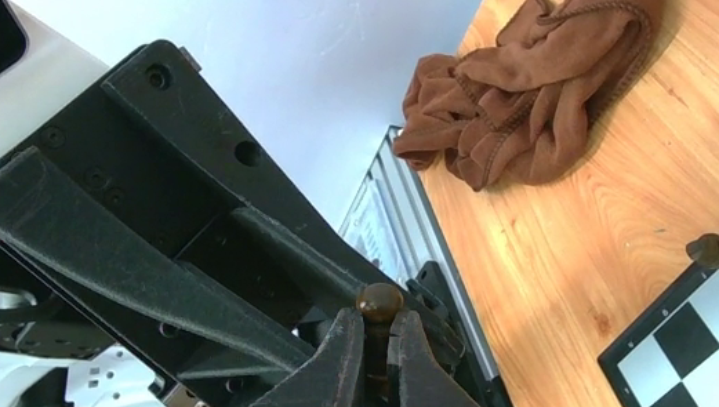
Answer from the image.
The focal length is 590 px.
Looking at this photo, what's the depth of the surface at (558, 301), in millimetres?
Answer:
430 mm, roughly.
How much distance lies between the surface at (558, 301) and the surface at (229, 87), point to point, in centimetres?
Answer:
I get 42.8 cm.
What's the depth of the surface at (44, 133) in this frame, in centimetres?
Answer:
Depth: 16.9 cm.
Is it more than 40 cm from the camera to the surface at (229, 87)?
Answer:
yep
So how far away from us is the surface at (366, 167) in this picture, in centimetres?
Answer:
Maybe 78.9 cm.
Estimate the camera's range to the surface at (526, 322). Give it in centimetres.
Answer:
I'd estimate 45.9 cm.
